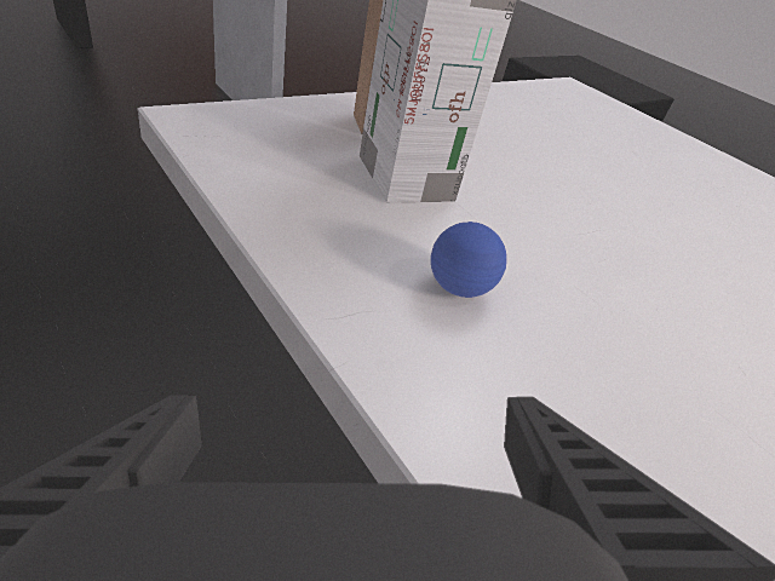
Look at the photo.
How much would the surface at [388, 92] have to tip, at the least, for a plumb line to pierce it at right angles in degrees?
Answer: 90°
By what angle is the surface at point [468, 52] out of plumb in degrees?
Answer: 0°
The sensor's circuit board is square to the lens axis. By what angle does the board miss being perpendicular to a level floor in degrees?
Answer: 40°
